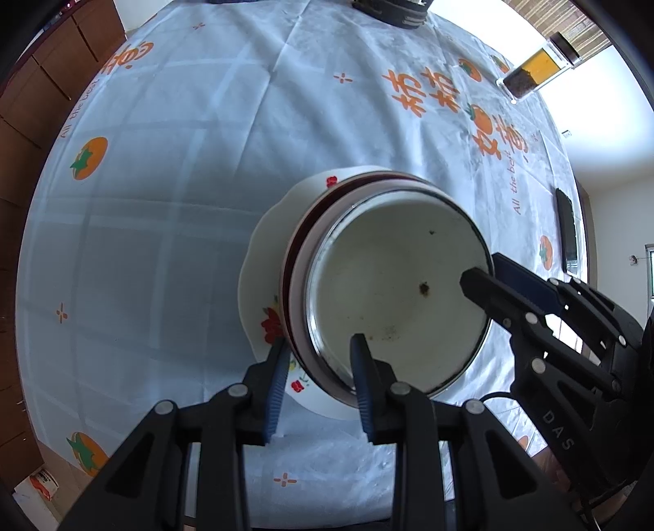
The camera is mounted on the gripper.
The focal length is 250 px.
Measured from the camera, the surface at <413, 252> is 6 inches away.
The depth of the surface at <390, 422> is 3 inches.
distance from the surface at <505, 280> to the surface at <333, 142> is roughly 7 inches
The distance between the lens and the surface at <477, 242> is 5 inches.
The distance between the lens and the surface at <505, 280> is 5 inches.
